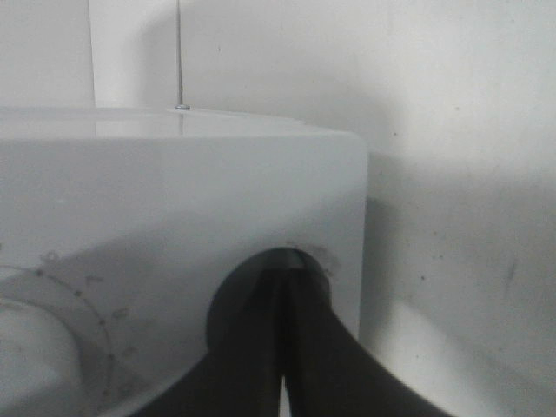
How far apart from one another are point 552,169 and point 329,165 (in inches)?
1.86

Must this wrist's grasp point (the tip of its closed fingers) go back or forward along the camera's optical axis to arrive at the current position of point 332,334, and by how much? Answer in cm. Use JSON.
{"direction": "back", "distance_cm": 3.5}

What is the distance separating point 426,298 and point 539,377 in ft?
0.111

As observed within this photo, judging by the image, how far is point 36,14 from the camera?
764 mm

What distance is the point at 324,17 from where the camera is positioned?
0.526 ft

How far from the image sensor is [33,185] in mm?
79

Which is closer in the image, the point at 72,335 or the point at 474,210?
the point at 72,335

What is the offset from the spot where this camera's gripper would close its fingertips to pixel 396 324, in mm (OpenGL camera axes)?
(37, -10, -16)

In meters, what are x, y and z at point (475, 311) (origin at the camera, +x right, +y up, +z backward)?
(0.049, -0.030, -0.109)

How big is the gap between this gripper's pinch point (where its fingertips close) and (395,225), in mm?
43

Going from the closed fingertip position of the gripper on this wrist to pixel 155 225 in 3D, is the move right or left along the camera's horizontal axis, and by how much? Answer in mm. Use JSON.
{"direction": "left", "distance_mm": 26}

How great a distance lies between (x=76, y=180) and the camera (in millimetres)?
82

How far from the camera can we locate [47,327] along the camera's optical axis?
0.079m

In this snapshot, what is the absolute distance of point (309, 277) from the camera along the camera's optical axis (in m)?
0.110

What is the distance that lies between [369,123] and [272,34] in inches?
3.27

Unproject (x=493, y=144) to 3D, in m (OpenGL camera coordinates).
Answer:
(0.050, 0.011, -0.101)

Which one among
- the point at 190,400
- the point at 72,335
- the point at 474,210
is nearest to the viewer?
the point at 190,400

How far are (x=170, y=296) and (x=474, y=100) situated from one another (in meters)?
0.085

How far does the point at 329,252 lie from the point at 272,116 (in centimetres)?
10.1

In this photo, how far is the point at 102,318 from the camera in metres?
0.089

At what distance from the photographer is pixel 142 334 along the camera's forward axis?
9.3 centimetres

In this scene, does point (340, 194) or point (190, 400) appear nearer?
point (190, 400)

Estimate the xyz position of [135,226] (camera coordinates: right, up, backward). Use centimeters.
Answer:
(-2.9, -0.7, -8.9)

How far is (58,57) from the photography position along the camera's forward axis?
79.2 cm

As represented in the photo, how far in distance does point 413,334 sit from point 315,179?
0.059 metres

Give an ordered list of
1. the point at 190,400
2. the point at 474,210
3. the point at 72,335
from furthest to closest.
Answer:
the point at 474,210 > the point at 72,335 > the point at 190,400

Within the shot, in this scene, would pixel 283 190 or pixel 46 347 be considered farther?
pixel 283 190
